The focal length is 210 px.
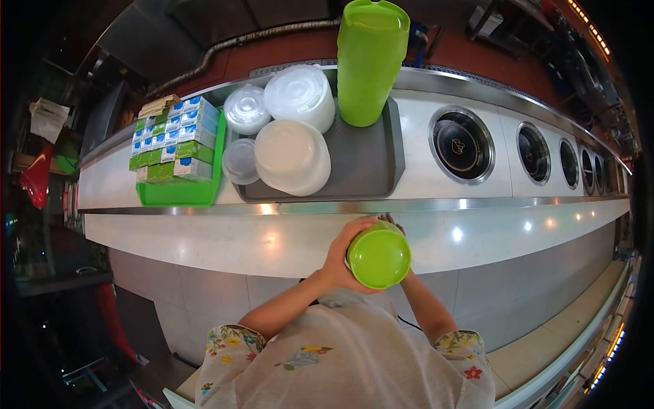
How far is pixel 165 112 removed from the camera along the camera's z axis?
0.43 meters

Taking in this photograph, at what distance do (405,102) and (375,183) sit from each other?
248mm

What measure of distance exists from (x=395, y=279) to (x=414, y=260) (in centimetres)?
33.5

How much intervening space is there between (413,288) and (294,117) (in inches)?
18.20

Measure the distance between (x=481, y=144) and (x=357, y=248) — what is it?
21.54 inches

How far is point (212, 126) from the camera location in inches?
19.07

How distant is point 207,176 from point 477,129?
792 mm

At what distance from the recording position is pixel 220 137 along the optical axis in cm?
49.5

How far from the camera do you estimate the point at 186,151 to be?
41.4 cm

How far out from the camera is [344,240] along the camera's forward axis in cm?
32.7

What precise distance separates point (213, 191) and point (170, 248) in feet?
1.53

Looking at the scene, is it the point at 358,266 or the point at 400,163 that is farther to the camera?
the point at 400,163

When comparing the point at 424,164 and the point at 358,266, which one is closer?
the point at 358,266

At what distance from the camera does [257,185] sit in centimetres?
51.0

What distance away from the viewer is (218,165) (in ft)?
1.59

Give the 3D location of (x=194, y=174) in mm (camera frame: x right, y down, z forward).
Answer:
(-325, -73, 432)

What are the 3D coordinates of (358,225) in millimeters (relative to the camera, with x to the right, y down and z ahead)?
(47, 32, 318)

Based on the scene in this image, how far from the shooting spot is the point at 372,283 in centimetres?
29.4

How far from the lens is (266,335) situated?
345 millimetres

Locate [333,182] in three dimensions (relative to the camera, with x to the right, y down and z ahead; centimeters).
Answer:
(1.2, -5.1, 50.1)
